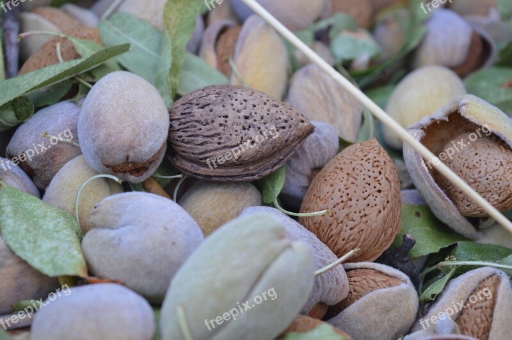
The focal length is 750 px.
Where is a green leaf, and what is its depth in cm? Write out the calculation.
Pixel: (425, 231)
Edges: (402, 219), (458, 257)
Apparent size = sqrt((458 - 402)**2 + (257 - 219)**2) = 68 px
Actual size ~ 1.9 cm
Distance from the camera = focal length * actual size / apparent size = 750 * 1.9 / 68 = 21.0 cm
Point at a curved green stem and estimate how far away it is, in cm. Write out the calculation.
Pixel: (301, 215)
Edges: (274, 206), (331, 215)
Apparent size = sqrt((331 - 274)**2 + (215 - 206)**2) = 58 px
Actual size ~ 1.5 cm
Distance from the camera = focal length * actual size / apparent size = 750 * 1.5 / 58 = 19.4 cm
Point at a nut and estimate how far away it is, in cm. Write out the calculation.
Pixel: (233, 133)
Edges: (169, 135), (311, 132)
Apparent size = sqrt((311 - 169)**2 + (135 - 132)**2) = 142 px
Actual size ~ 3.7 cm
Distance from the camera = focal length * actual size / apparent size = 750 * 3.7 / 142 = 19.5 cm
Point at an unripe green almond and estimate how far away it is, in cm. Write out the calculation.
Pixel: (139, 241)
Edges: (84, 236), (198, 245)
Apparent size = sqrt((198 - 84)**2 + (245 - 236)**2) = 114 px
Actual size ~ 2.5 cm
Distance from the camera = focal length * actual size / apparent size = 750 * 2.5 / 114 = 16.4 cm
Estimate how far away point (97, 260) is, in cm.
16.9
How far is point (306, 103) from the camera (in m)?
0.234
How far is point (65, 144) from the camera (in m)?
0.196
